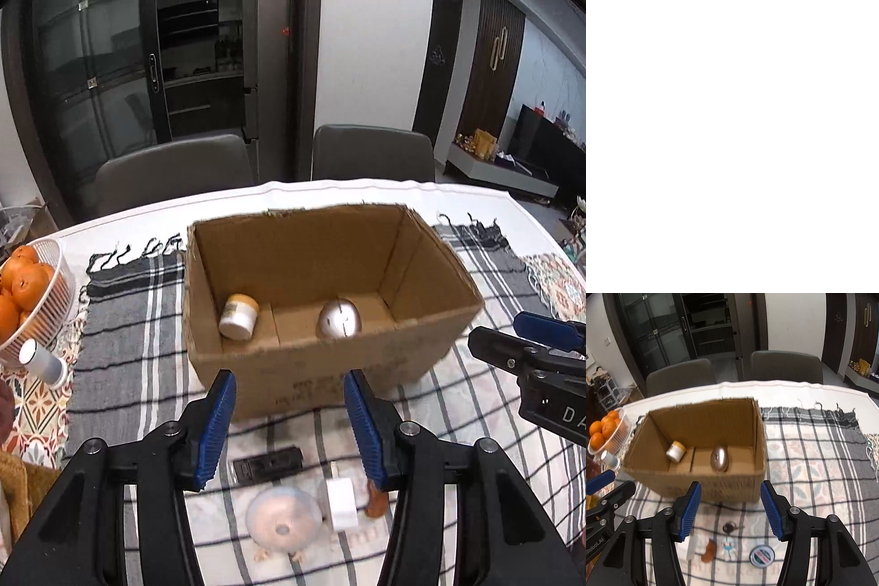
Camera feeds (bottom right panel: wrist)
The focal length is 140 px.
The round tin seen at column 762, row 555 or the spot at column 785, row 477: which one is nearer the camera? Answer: round tin seen at column 762, row 555
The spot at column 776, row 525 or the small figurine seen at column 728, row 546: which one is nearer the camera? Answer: spot at column 776, row 525
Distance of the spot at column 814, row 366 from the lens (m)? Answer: 0.526
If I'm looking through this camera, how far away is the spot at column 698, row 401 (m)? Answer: 0.517
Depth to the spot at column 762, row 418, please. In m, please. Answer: 0.417
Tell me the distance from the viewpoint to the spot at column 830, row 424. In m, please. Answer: 0.373
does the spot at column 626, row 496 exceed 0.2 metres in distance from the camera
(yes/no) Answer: no
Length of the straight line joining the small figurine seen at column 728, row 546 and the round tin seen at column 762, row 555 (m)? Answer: 0.066
